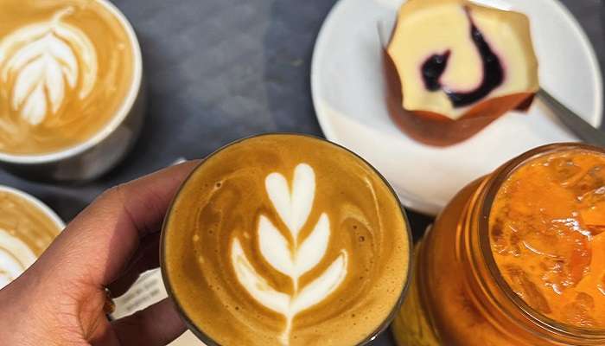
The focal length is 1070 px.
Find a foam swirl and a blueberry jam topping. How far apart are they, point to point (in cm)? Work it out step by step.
Foam swirl: at (290, 252), depth ≈ 35.2 cm
Blueberry jam topping: at (488, 71), depth ≈ 45.4 cm
Offset across the image ≈ 10.8 cm
Depth offset = 45.4 − 35.2 = 10.2 cm
Straight-line distance = √(offset across the image² + depth offset²) = √(10.8² + 10.2²) = 14.9 cm
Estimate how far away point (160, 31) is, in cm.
49.8
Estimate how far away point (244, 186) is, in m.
0.36
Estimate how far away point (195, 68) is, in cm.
49.3
